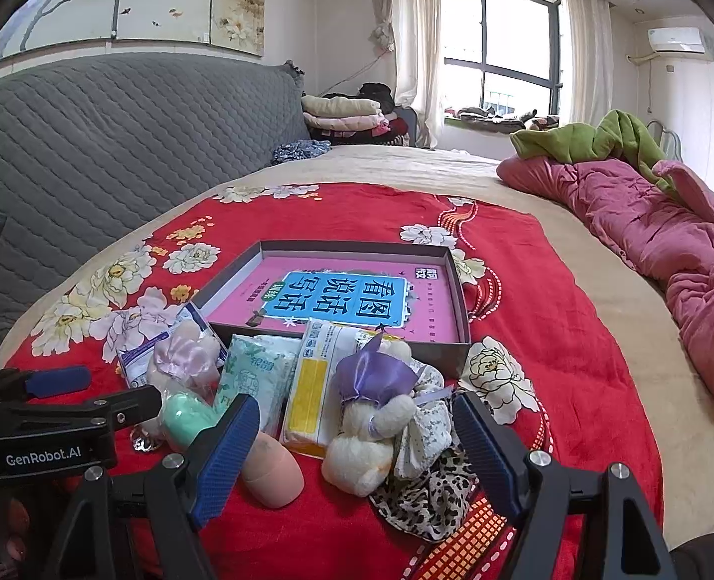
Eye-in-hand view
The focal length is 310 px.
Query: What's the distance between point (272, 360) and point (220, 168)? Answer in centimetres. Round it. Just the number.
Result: 106
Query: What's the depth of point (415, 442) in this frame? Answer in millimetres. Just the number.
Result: 160
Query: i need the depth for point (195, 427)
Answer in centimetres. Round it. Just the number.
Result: 18
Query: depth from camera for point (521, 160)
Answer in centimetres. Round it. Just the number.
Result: 93
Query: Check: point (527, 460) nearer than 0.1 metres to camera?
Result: Yes
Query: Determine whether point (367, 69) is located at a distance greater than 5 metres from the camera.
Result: No
